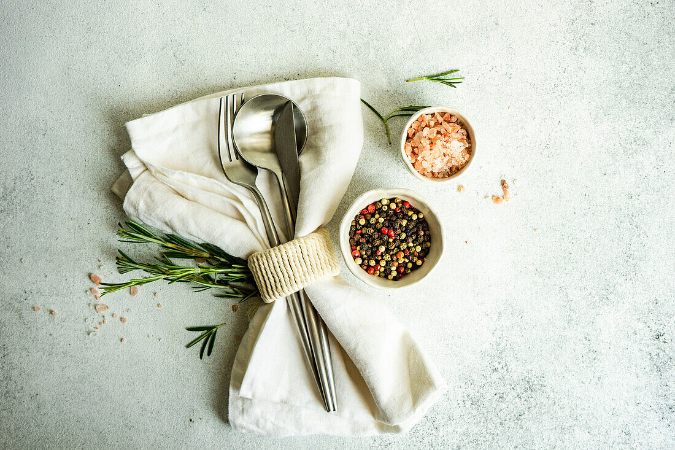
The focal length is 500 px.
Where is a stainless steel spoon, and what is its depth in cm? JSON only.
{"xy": [270, 161], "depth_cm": 31.7}
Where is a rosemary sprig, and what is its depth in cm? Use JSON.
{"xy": [188, 275], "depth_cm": 31.3}
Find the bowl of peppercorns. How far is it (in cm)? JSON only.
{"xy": [391, 239], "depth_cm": 30.1}
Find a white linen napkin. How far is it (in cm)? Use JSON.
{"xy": [237, 227], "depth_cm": 30.8}
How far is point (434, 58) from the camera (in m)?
0.335
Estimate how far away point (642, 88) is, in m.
0.340
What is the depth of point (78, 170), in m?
0.333
